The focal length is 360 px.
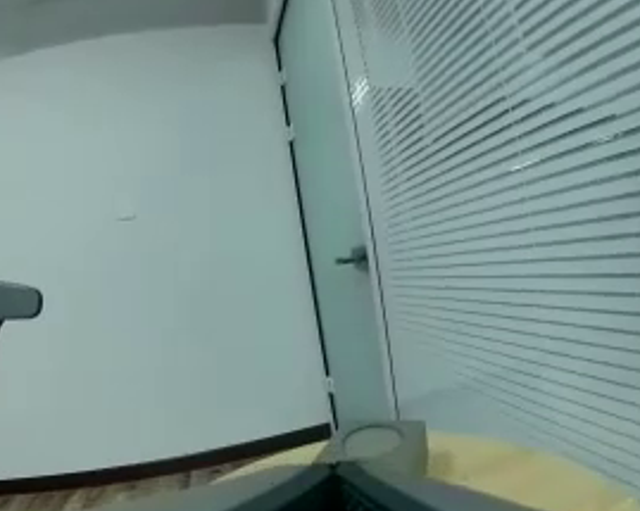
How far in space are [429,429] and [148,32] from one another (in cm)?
234.7

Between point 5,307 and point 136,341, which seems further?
point 136,341

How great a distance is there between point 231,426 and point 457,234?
1.676m

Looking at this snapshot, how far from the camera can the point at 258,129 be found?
6.173 ft

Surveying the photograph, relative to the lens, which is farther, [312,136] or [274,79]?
[274,79]

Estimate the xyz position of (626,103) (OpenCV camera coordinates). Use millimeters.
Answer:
(340, -179, 313)

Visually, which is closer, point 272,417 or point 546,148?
point 546,148

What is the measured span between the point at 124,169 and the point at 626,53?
1.998 meters

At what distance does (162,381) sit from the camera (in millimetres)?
1738

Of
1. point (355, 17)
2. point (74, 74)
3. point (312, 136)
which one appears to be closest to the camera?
point (355, 17)

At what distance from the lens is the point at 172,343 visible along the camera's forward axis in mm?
1762

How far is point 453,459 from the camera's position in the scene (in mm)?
439

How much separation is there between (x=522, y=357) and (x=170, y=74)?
208.3 cm

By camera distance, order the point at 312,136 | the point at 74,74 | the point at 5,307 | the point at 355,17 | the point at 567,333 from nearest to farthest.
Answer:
the point at 5,307
the point at 567,333
the point at 355,17
the point at 312,136
the point at 74,74

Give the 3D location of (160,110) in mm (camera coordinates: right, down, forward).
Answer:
(-852, -786, 1795)

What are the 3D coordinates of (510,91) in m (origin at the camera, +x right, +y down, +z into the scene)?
(0.283, -0.253, 0.482)

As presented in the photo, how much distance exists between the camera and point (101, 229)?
1.715 meters

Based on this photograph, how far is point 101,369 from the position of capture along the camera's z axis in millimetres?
1672

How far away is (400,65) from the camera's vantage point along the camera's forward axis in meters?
0.757

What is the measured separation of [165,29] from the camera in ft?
5.955

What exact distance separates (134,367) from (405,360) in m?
1.477

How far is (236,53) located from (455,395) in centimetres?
200.5

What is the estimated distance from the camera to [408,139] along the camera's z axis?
2.565 ft
